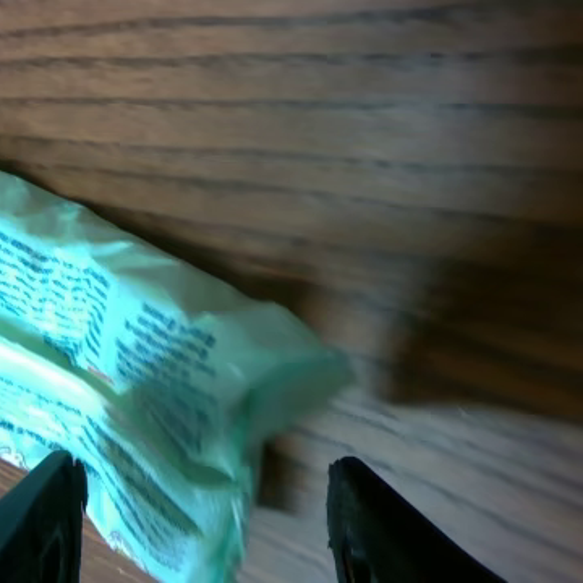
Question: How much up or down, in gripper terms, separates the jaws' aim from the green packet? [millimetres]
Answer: 15 mm up.

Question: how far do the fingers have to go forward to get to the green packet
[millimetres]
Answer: 21 mm.

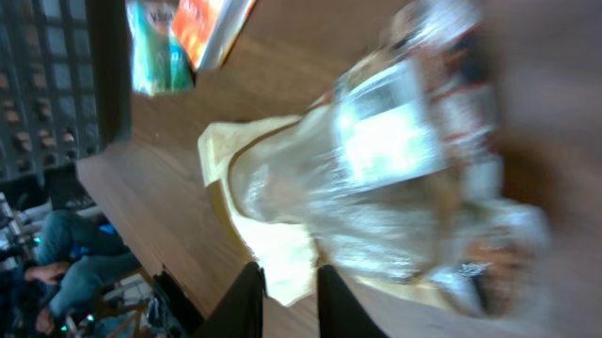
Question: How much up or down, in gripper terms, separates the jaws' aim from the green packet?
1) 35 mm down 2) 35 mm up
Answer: 2

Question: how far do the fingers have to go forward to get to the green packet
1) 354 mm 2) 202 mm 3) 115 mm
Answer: 2

